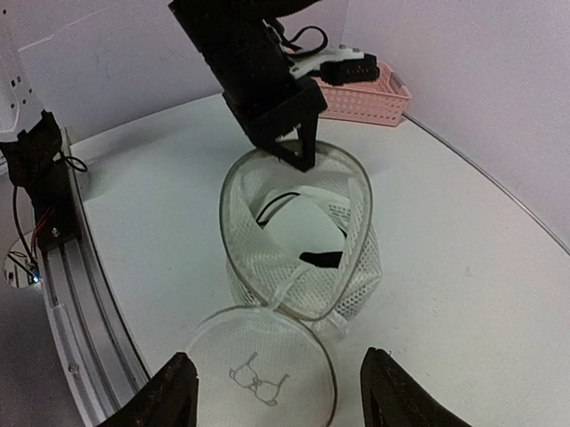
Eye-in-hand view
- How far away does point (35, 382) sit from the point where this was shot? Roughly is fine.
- The distance between the camera and point (35, 382) comes out to 231 mm.
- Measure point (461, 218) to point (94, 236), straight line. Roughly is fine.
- Straight-line distance, point (461, 218) to point (94, 236): 590 mm.
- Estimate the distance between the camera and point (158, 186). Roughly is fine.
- The camera depth at point (158, 186) is 458 mm.
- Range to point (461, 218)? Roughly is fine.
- Relative to the camera, point (461, 218) sits at a depth of 470 mm.
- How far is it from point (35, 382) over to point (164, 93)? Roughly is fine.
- The 3D distance between point (35, 382) and point (164, 93) comes to 584 mm.
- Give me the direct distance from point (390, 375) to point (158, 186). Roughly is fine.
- Point (390, 375) and point (158, 186) are 452 mm apart.
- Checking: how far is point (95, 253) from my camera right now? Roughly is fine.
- The picture puts point (95, 253) at a depth of 367 mm.
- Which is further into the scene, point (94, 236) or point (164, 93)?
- Checking point (94, 236) against point (164, 93), the farther from the camera turns out to be point (164, 93).
